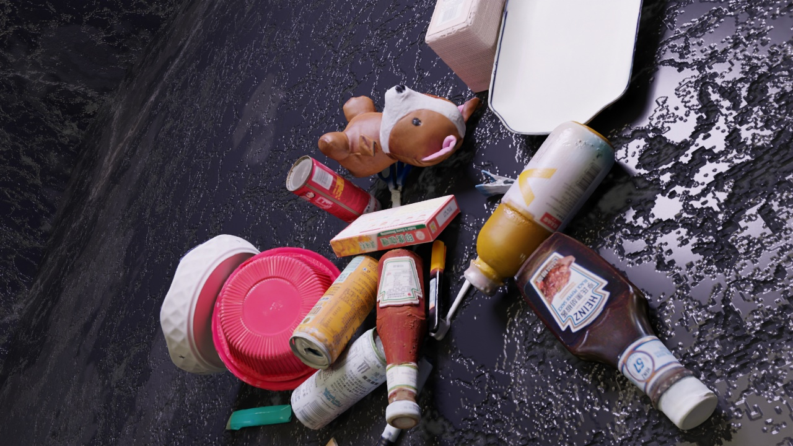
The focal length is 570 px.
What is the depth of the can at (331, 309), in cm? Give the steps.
Endpoints: (377, 261), (300, 360)
Physical size ≈ 15.1 cm
Apparent size = √((377 − 300)² + (360 − 261)²) = 125 px
Distance from the camera = focal length × physical size / apparent size = 570 × 15.1 / 125 = 68.9 cm
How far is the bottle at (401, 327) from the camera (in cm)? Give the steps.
Endpoints: (401, 248), (401, 429)
Physical size ≈ 19.8 cm
Apparent size = 429 − 248 = 181 px
Distance from the camera = focal length × physical size / apparent size = 570 × 19.8 / 181 = 62.4 cm
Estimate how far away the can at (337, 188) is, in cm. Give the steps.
Endpoints: (295, 161), (377, 210)
Physical size ≈ 13.3 cm
Apparent size = √((377 − 295)² + (210 − 161)²) = 96 px
Distance from the camera = focal length × physical size / apparent size = 570 × 13.3 / 96 = 79.0 cm
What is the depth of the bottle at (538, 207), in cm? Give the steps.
Endpoints: (596, 131), (475, 287)
Physical size ≈ 19.8 cm
Apparent size = √((596 − 475)² + (287 − 131)²) = 197 px
Distance from the camera = focal length × physical size / apparent size = 570 × 19.8 / 197 = 57.3 cm
